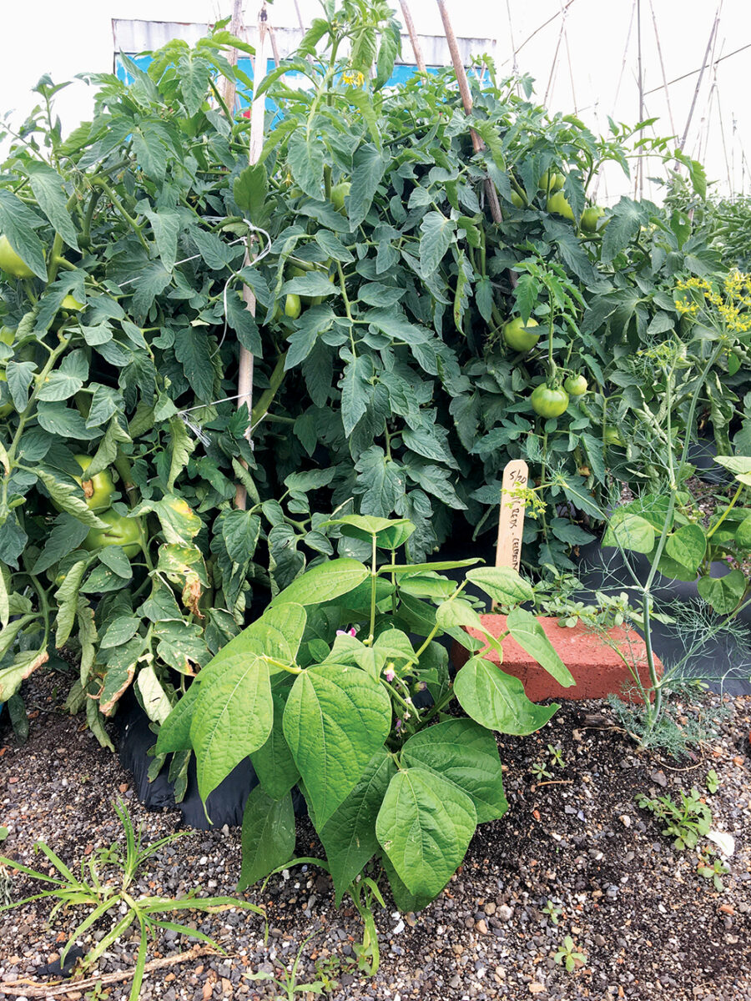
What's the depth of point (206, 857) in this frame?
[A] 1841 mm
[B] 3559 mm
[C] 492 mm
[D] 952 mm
[D]
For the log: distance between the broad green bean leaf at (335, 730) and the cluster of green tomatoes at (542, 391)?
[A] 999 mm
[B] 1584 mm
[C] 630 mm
[C]
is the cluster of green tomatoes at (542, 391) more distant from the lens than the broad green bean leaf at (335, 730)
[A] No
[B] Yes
[B]
